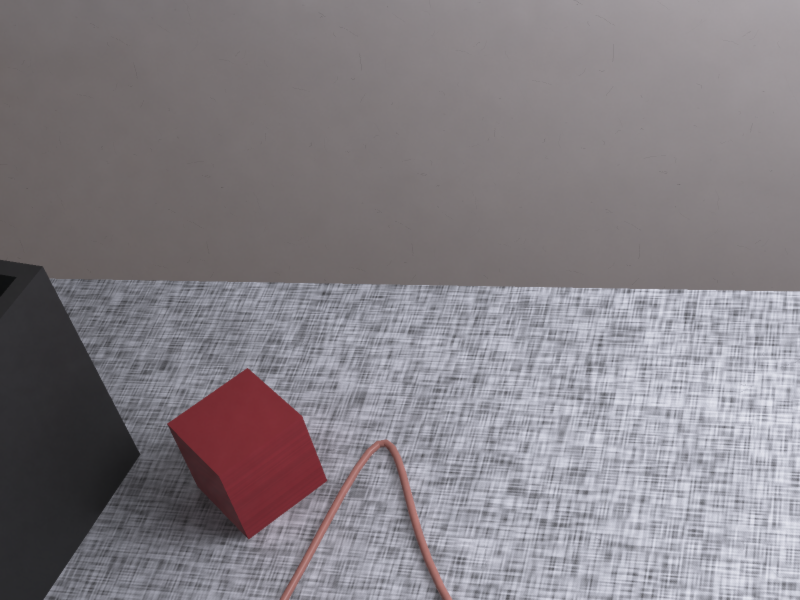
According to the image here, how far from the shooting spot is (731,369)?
61.8 centimetres

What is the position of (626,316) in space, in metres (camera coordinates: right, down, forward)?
(0.105, 0.008, 0.656)

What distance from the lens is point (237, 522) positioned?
0.605m

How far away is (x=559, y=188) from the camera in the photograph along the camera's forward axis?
2.974 feet

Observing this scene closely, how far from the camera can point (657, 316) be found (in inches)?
25.64

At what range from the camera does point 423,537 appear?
584 mm

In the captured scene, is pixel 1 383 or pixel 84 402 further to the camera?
pixel 84 402

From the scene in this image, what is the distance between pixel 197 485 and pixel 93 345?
125mm

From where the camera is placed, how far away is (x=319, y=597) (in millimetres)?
577

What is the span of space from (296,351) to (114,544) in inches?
5.09

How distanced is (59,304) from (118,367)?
0.390 feet

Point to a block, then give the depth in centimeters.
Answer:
(248, 452), 58.4 centimeters

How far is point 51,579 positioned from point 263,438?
0.115m

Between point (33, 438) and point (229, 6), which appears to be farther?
point (229, 6)

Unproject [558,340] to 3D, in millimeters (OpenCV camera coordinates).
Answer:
(73, 19, 654)

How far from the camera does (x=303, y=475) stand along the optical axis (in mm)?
610

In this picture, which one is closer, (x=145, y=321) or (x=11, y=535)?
(x=11, y=535)

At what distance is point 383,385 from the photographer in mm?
657
